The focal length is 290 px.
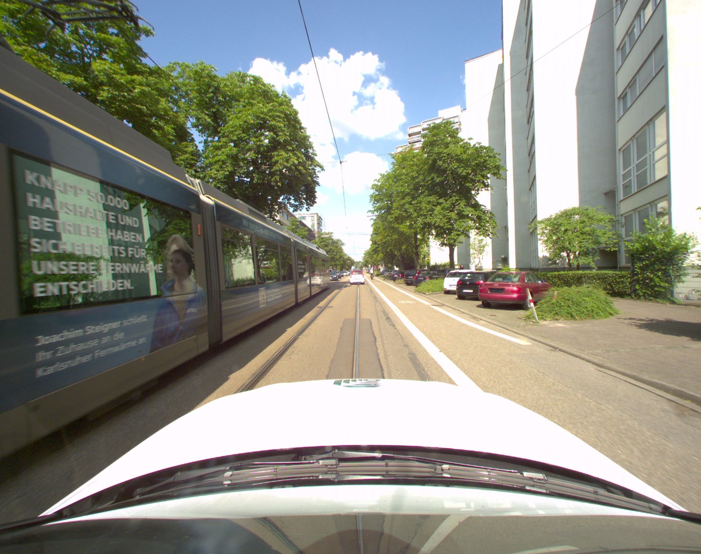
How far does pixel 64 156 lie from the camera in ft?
8.48

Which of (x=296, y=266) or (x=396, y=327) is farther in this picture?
(x=296, y=266)

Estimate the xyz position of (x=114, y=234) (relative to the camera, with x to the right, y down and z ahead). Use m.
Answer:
(-2.52, -0.45, 3.08)

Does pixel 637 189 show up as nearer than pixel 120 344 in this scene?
No

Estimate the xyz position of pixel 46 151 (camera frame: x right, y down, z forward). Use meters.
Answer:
(-2.56, -1.04, 2.42)

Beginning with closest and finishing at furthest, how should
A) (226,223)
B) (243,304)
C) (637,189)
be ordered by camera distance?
(226,223)
(243,304)
(637,189)

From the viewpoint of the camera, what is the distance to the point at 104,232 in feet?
9.58

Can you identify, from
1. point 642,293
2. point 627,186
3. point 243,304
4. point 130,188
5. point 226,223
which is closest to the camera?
point 130,188

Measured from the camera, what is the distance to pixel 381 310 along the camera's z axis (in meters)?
11.1

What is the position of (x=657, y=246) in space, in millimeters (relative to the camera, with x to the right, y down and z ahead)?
(11441, -1126, 10561)

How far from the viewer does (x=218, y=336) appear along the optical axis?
5266mm

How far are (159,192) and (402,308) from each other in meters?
9.47

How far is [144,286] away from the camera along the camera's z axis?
136 inches

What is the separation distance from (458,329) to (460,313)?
310cm

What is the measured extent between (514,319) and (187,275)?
8.48m

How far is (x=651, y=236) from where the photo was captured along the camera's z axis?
1108cm

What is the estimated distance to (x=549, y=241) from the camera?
16030mm

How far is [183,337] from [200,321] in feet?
1.50

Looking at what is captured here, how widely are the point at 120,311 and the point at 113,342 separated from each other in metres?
0.31

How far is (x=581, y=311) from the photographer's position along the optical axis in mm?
8196

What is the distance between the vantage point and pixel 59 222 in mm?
2502

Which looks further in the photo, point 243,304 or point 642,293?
point 642,293

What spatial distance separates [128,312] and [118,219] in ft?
3.29
